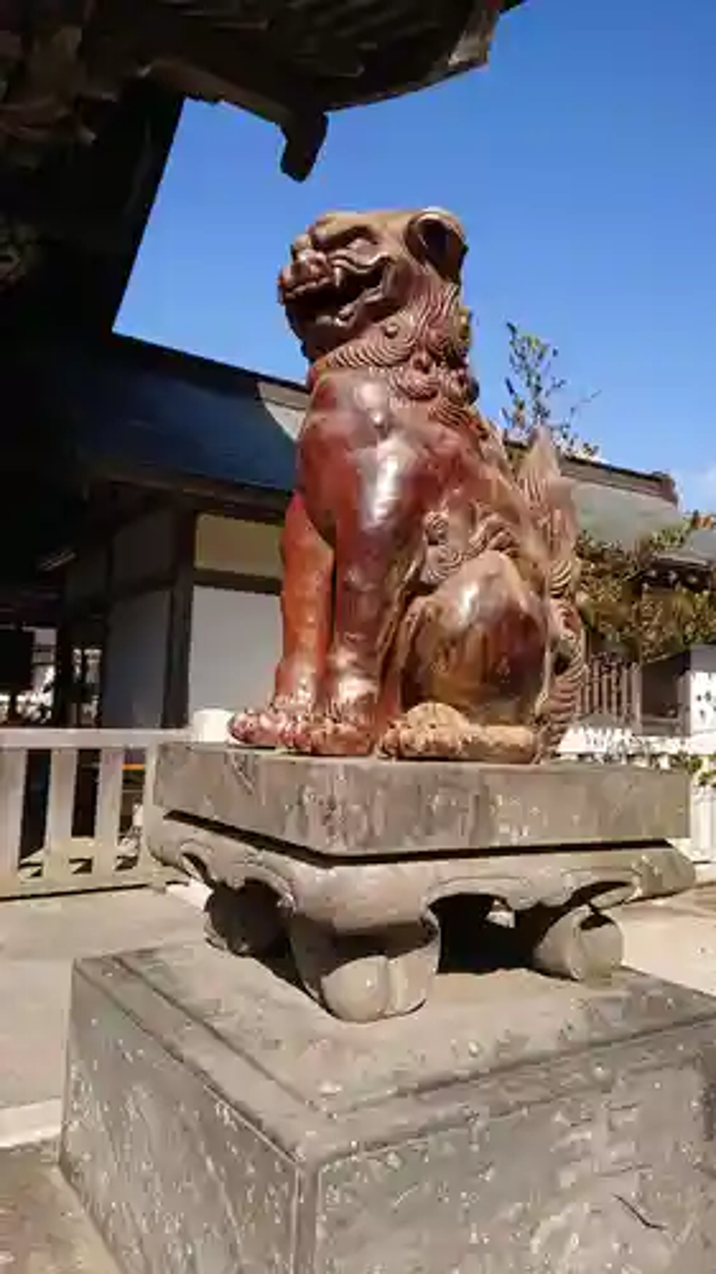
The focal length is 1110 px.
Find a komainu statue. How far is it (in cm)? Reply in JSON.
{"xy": [411, 521], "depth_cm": 188.1}
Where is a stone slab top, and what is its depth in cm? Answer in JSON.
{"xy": [421, 803], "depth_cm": 165.7}
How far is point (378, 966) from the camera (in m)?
1.72
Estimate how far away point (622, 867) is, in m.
1.89
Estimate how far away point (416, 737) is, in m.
1.80
